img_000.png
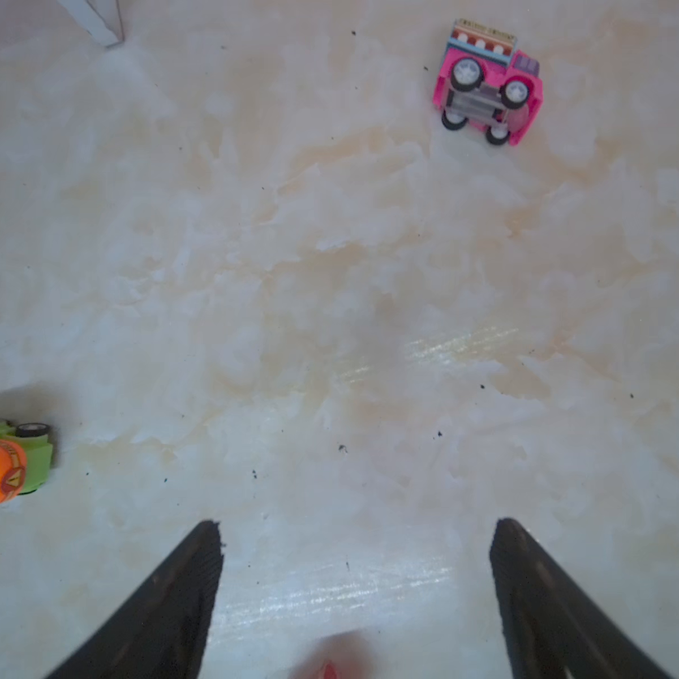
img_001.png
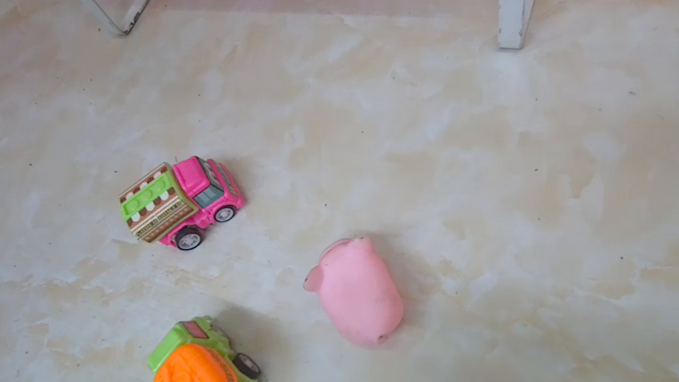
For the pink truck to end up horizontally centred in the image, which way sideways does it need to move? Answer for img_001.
right

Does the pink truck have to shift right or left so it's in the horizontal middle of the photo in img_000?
left

